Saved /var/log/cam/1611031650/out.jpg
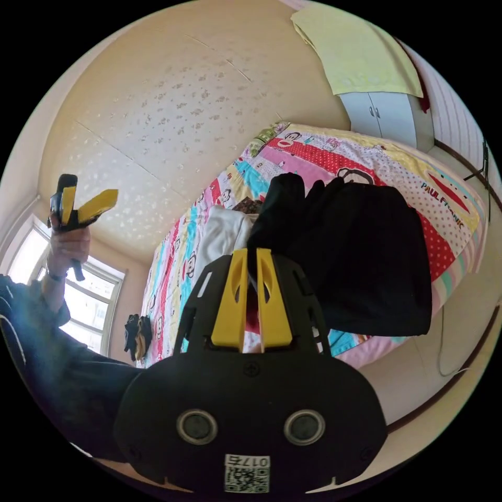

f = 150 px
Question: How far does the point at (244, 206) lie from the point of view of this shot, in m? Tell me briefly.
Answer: Around 0.498 meters.

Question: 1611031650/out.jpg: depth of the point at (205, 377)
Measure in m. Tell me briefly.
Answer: Depth: 0.042 meters.

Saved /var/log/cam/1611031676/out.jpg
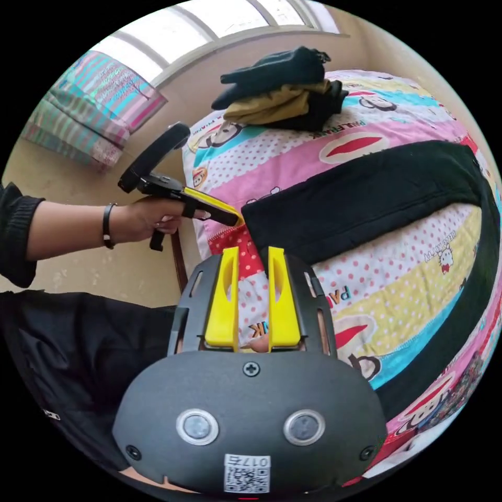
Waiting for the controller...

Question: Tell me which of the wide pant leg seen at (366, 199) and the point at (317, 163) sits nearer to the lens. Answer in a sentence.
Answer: The wide pant leg seen at (366, 199) sits closer.

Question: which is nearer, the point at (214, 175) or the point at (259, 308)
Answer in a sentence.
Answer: The point at (259, 308) is the nearer one.

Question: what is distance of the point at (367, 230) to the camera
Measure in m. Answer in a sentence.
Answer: It's about 0.222 meters away.

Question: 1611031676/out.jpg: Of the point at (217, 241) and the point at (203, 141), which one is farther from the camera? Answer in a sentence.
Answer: The point at (203, 141) lies farther out.

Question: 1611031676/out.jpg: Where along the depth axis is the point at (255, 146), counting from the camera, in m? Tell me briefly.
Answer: Around 0.363 meters.

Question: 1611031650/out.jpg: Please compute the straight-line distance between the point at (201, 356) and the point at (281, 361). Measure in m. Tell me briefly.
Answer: approx 0.031 meters

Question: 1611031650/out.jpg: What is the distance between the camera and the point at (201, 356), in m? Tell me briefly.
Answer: About 0.048 meters.

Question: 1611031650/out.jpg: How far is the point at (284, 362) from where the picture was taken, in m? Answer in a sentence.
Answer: I'd estimate 0.046 meters.

